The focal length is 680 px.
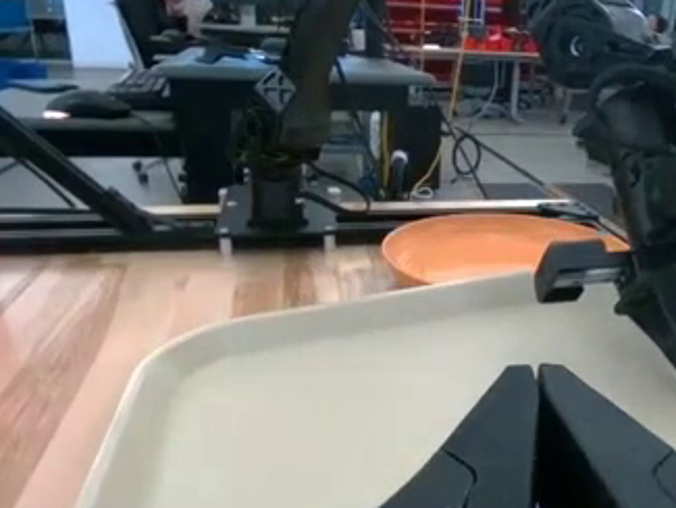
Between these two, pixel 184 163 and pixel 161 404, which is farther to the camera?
pixel 184 163

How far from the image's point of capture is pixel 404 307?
531 millimetres

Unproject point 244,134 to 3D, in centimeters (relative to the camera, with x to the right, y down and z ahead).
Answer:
(-9.0, -12.1, 73.0)

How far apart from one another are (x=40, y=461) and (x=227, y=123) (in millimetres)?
785

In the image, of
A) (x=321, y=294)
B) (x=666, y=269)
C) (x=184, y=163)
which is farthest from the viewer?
(x=184, y=163)

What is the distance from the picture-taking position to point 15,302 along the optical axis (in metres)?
0.651

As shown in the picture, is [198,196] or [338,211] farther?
[198,196]

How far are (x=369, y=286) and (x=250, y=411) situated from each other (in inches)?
9.26

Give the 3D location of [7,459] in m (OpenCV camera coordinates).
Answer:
(-0.184, 0.118, 0.428)

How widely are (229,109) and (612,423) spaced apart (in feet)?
3.616

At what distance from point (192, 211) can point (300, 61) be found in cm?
24.6

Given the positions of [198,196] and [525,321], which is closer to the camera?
[525,321]

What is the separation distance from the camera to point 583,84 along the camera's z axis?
43.7 cm

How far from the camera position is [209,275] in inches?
27.52

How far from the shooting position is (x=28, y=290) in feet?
2.219

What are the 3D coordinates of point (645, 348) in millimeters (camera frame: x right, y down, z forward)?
(224, 69, 464)

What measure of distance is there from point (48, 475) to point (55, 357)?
15.2cm

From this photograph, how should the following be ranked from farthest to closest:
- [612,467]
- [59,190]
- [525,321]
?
[59,190], [525,321], [612,467]

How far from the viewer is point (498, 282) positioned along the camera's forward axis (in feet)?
1.789

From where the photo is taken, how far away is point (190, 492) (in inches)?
14.74

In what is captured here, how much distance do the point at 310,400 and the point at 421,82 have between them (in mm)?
783

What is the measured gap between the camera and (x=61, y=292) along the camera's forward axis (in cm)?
66.9

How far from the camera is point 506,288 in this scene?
0.548 metres
